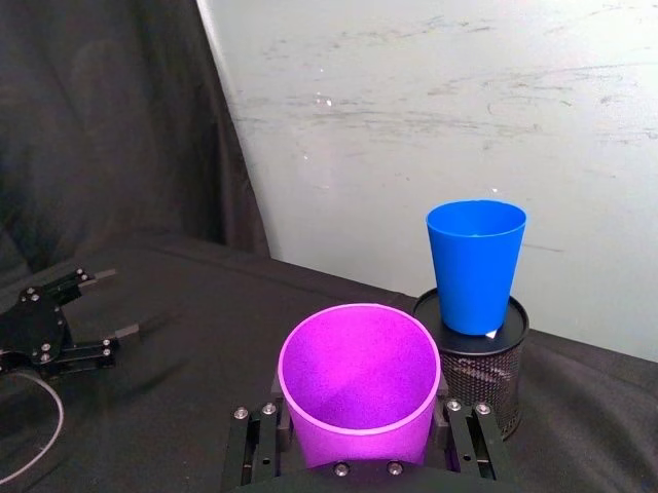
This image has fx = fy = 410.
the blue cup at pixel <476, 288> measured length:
9.5 centimetres
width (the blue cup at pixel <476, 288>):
5.1 centimetres
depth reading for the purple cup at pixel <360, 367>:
16.9 centimetres
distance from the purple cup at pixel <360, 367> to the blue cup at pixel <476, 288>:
12.3 centimetres
